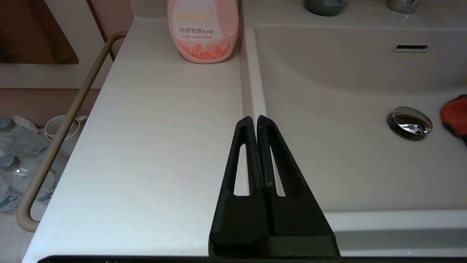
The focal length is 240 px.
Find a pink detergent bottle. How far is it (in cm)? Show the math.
Pixel: (203, 30)
Edges: (169, 31), (237, 31)
Apparent span = 237 - 169 = 68 px
Actual span: about 11.5 cm
Distance = focal length * actual span / apparent span = 240 * 11.5 / 68 = 40.6 cm
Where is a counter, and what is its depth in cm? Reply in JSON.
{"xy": [146, 145], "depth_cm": 34.1}
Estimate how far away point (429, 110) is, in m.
0.46
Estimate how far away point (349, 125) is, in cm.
43.5
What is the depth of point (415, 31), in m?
0.44
